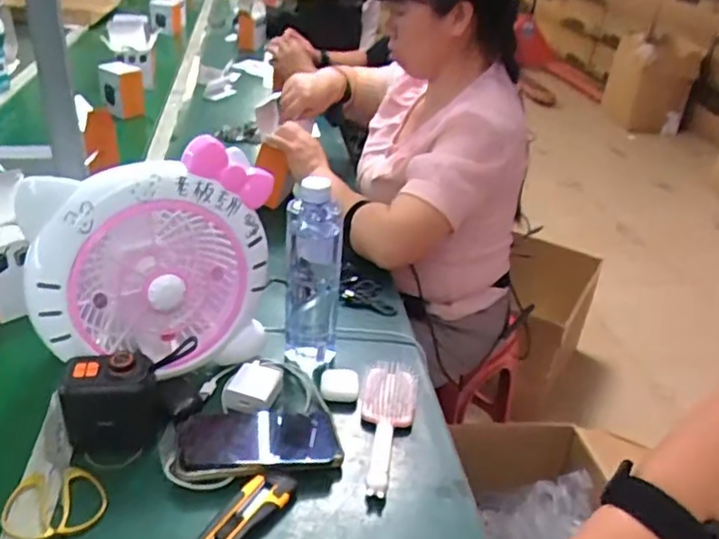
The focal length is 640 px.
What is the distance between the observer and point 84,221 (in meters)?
0.595

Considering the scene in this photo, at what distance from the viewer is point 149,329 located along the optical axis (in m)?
0.737

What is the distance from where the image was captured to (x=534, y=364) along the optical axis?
64.64 inches

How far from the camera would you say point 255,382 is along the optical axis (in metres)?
0.704

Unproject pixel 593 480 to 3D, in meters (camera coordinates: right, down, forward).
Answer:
(0.421, 0.381, 1.190)

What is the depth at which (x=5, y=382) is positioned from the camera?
0.831 metres

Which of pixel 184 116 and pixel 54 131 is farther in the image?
pixel 184 116

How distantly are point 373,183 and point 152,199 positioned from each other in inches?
21.76

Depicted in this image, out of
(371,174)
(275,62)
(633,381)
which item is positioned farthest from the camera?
(633,381)

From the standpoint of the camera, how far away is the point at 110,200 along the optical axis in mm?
605

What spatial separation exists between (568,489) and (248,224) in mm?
827

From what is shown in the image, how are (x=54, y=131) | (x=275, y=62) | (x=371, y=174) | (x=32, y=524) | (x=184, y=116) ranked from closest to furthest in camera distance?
(x=32, y=524) → (x=54, y=131) → (x=371, y=174) → (x=184, y=116) → (x=275, y=62)

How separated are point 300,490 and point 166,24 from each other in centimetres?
209.1

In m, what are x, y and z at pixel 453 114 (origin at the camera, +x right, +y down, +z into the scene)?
(0.140, -0.233, 0.973)

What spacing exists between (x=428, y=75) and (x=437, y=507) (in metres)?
0.717

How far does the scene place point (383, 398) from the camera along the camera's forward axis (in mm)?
714

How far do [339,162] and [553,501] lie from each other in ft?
2.562

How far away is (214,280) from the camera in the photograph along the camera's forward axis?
0.721 meters

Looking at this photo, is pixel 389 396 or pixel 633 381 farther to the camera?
pixel 633 381

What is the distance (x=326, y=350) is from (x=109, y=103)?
3.233 ft

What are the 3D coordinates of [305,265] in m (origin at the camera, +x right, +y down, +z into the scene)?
(-0.065, -0.005, 0.757)

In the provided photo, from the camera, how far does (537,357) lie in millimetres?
1638

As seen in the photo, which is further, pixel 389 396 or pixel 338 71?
pixel 338 71
